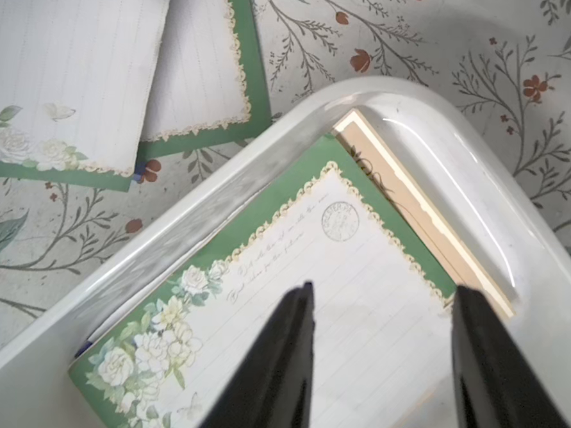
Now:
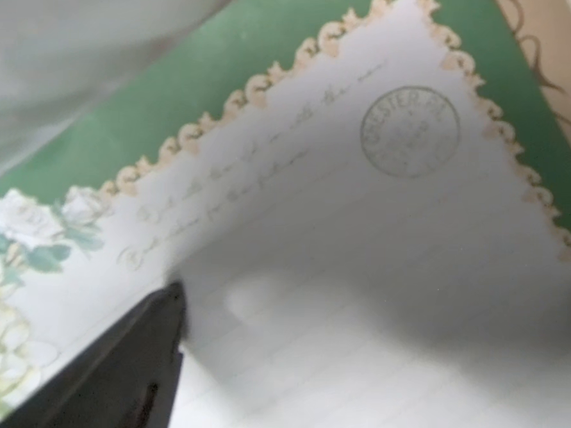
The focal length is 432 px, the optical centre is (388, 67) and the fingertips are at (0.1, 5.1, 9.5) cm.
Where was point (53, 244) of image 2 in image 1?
[202, 292]
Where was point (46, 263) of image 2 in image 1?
[198, 301]
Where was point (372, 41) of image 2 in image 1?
[322, 186]
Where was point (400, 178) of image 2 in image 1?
[339, 241]
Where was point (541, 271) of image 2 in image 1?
[404, 278]
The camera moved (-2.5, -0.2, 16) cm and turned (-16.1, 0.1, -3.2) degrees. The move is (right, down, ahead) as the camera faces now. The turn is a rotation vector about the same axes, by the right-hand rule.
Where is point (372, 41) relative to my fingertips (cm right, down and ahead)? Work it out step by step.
Same point in image 1: (322, 186)
Lens distortion: small, but non-square pixels can throw off triangulation
Depth ≈ 8.1 cm
Right of the camera = (x − centre x) × depth / focal length = (372 − 388) × 8.1 / 432 = -0.3 cm
Down from the camera = (y − centre y) × depth / focal length = (41 − 67) × 8.1 / 432 = -0.5 cm
Offset = (right, down, depth) − fingertips = (-0.3, -0.5, 8.1) − (0.1, 5.1, 9.5) = (-0.4, -5.6, -1.4) cm
Between the fingers? no
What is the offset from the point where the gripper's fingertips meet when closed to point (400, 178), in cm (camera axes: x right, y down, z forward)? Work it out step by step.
Same point in image 1: (339, 241)
Lens distortion: small, but non-square pixels can throw off triangulation
Depth ≈ 8.5 cm
Right of the camera ≈ 0.2 cm
Down from the camera ≈ 2.0 cm
Offset = (right, down, depth) − fingertips = (0.2, 2.0, 8.5) − (0.1, 5.1, 9.5) = (0.1, -3.1, -1.0) cm
Between the fingers? no
